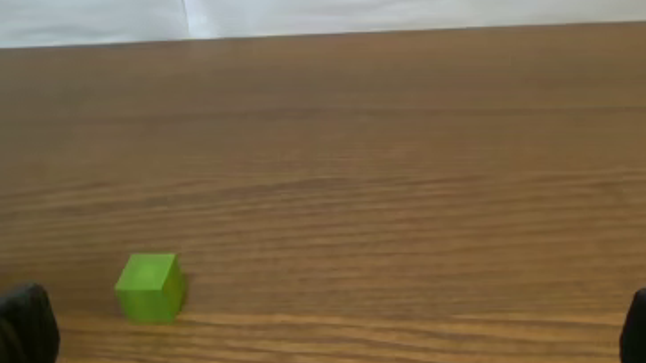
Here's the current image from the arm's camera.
[request] Which way should the gripper drift, right or left, to steer clear of the green cube at (x=150, y=285)?
[reply] Right
[request] To get rid of the green cube at (x=150, y=285) with a single half-width crop, which side should I cut away, right or left?
[reply] Left
